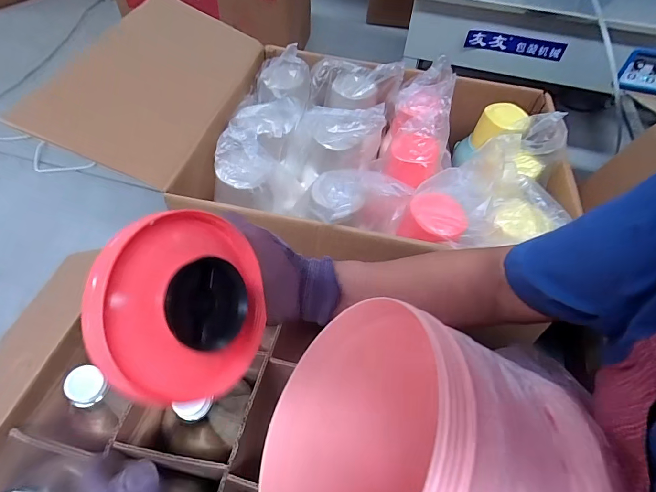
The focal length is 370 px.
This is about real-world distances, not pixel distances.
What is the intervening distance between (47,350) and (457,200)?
66.2 cm

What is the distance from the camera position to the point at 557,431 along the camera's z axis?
199 mm

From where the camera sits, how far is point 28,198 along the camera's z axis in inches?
43.54

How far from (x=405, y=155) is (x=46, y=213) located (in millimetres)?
1037

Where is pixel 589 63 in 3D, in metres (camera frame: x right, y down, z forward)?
(0.741, -0.517, 1.056)

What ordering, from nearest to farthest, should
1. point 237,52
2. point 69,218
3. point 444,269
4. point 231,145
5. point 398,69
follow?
1. point 444,269
2. point 231,145
3. point 398,69
4. point 237,52
5. point 69,218

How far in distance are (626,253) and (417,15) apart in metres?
1.062

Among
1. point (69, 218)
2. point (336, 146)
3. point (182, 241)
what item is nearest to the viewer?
point (182, 241)

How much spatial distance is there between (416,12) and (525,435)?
1177 mm

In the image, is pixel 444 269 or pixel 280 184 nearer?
pixel 444 269

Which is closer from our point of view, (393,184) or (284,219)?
(284,219)

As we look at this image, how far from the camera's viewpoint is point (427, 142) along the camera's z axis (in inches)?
28.09

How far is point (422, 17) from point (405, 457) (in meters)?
1.164

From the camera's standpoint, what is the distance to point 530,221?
0.599 metres

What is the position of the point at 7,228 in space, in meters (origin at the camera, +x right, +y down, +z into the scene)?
(-0.922, -0.050, 1.070)

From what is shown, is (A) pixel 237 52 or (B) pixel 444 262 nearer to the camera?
(B) pixel 444 262

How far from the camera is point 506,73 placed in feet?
3.777

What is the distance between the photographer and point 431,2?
1.037 m

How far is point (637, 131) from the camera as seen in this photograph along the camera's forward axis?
1.323 m

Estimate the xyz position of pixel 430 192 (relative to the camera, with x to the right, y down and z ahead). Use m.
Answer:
(0.177, -0.093, 0.646)

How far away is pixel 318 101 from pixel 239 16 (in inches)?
34.94

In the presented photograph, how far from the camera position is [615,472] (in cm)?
21.9

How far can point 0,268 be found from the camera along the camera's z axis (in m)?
1.020
